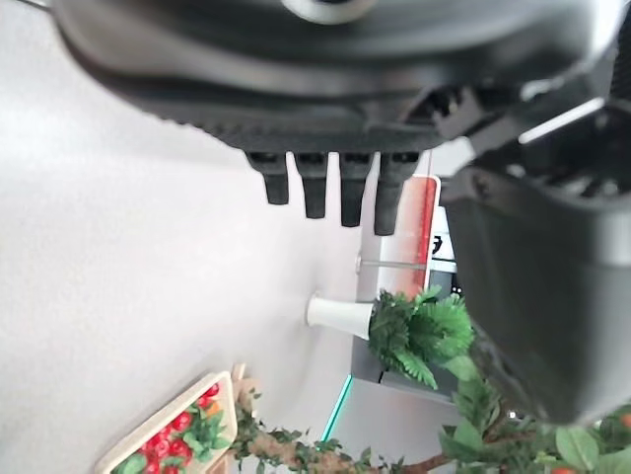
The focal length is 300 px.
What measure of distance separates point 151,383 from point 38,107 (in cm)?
73.3

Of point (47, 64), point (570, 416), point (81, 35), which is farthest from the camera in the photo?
point (47, 64)

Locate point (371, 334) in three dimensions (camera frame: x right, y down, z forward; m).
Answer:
(0.217, 0.505, 1.690)

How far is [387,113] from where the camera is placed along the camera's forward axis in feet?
0.21

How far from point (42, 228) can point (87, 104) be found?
0.918 feet

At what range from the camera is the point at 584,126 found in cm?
5.7

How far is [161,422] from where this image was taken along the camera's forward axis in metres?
0.86

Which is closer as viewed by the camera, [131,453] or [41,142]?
[41,142]

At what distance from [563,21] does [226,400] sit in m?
1.24

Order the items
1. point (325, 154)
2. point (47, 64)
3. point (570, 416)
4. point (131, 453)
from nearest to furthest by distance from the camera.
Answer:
point (570, 416) → point (325, 154) → point (47, 64) → point (131, 453)

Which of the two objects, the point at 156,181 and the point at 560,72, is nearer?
the point at 560,72

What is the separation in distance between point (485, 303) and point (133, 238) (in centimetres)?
89.4

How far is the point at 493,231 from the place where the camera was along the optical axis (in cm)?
7.3

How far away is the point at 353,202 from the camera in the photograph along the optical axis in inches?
5.26

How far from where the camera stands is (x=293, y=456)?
1060mm

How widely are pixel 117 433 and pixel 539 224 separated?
1.07 m

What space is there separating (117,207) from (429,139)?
86.0 cm

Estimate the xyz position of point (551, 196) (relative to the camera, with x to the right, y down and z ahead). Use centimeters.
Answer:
(4.4, -1.0, 6.0)

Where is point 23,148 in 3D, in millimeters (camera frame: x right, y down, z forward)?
(-575, -176, 548)

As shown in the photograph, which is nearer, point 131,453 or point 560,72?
point 560,72

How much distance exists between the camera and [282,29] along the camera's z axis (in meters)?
0.05

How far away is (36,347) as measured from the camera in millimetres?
595

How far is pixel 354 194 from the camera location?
0.416 ft
